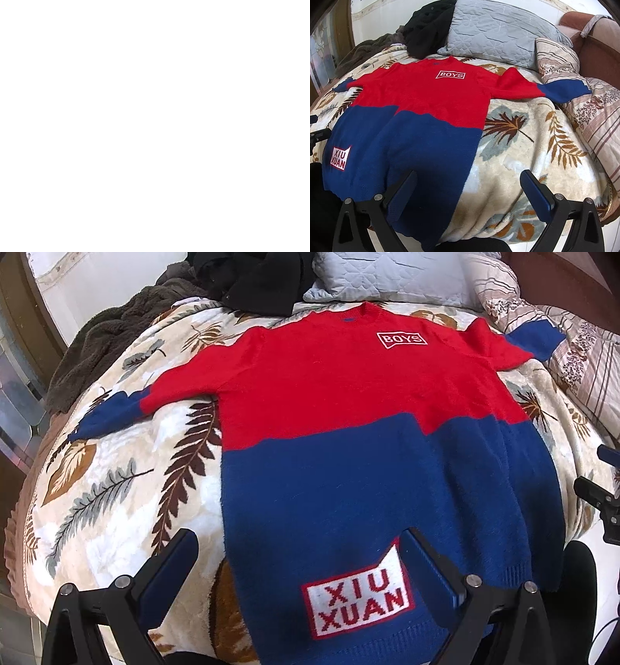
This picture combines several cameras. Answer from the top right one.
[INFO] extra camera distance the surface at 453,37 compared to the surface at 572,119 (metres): 0.20
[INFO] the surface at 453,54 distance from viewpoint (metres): 0.51
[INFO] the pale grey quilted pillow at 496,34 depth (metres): 0.44
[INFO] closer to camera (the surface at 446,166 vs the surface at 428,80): surface at 446,166
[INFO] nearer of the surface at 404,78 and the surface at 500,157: surface at 500,157
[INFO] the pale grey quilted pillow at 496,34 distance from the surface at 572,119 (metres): 0.46
